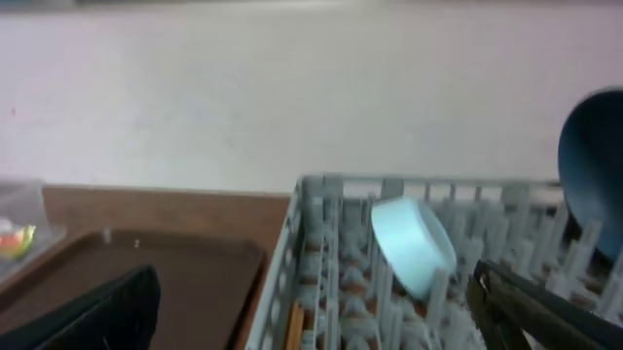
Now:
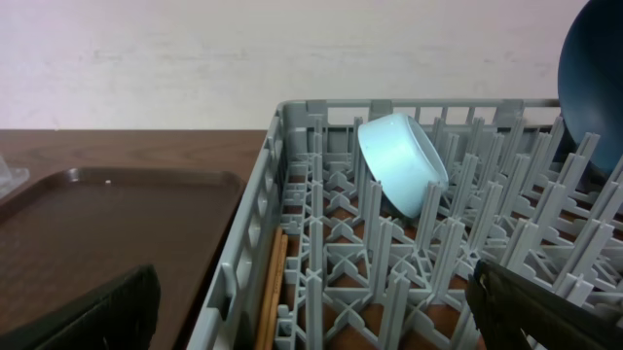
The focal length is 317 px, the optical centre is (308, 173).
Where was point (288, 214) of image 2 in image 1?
[304, 284]
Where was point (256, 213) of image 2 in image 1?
[277, 292]
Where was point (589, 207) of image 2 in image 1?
[598, 292]
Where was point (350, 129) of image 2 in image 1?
[364, 203]
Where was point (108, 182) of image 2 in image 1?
[137, 242]
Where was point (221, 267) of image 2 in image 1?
[248, 348]
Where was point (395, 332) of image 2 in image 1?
out of view
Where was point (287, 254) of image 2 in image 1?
[303, 327]
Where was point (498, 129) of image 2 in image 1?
[506, 208]
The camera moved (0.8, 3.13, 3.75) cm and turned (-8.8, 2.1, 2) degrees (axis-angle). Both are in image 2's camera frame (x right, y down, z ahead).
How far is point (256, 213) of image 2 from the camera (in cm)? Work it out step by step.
Match in image 1: (277, 292)
Lens distortion: small
Without the rotation = (277, 292) rotated by (8.8, -2.1, -2) degrees = (270, 241)
Disparity in y = 241 - 213 = 28 px
Pixels from centre = 241 - 173 = 68 px
Depth = (focal length * move down - pixels from centre * move ahead) / disparity = (317 * 3.13 - 68 * 3.75) / 28 = (992.21 - 255) / 28 = 737.21 / 28 = 26.3 cm
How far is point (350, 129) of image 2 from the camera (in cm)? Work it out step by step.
Match in image 1: (364, 203)
Lens distortion: small
Without the rotation = (364, 203) rotated by (8.8, -2.1, -2) degrees = (352, 152)
Disparity in y = 152 - 129 = 23 px
Pixels from centre = 152 - 173 = -21 px
Depth = (focal length * move down - pixels from centre * move ahead) / disparity = (317 * 3.13 - (-21) * 3.75) / 23 = (992.21 - (-78.75)) / 23 = 1070.96 / 23 = 46.6 cm
